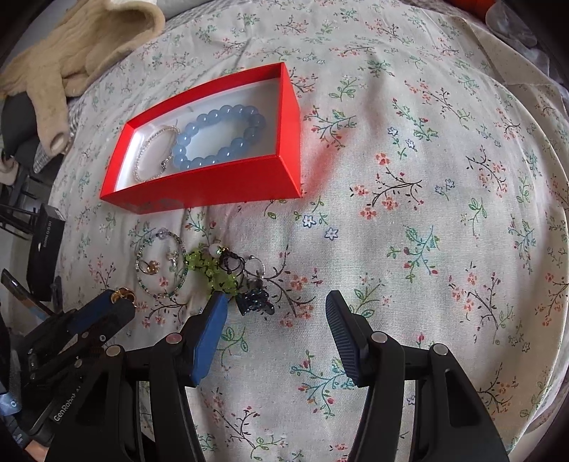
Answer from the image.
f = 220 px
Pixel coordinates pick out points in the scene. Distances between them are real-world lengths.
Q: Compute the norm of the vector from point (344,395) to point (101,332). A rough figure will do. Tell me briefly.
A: 18 centimetres
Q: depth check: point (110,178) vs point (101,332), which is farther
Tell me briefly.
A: Point (110,178) is further.
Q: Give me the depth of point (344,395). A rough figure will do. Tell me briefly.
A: Around 12 centimetres.
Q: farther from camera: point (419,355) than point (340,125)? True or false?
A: false
